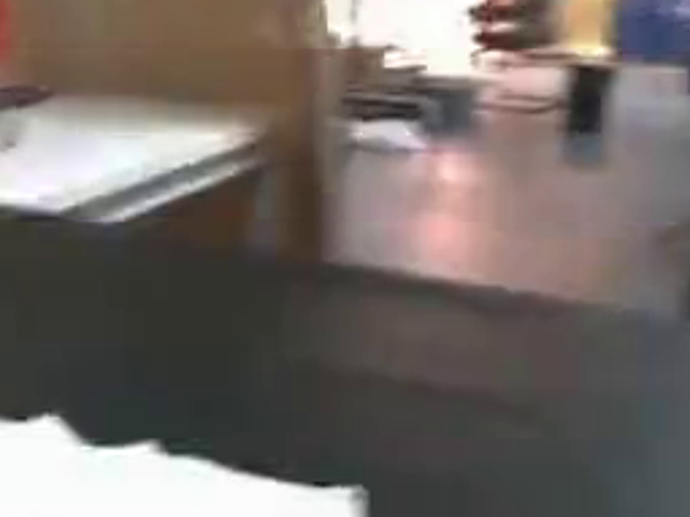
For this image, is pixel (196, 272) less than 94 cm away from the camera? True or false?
true
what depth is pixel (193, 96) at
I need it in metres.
about 1.562 m
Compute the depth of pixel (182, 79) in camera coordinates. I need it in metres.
about 1.564 m
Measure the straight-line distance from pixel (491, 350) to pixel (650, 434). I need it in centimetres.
about 11.9 cm
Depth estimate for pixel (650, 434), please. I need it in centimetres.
about 44.0 cm
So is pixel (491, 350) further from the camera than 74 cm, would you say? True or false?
false
